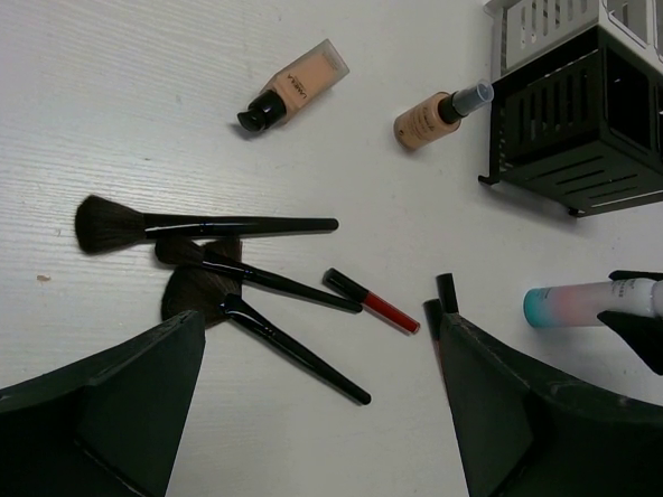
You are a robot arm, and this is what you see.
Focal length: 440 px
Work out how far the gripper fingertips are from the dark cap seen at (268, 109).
0.227 meters

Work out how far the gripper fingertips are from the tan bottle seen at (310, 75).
0.254 meters

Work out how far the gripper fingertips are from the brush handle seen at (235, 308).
0.177 meters

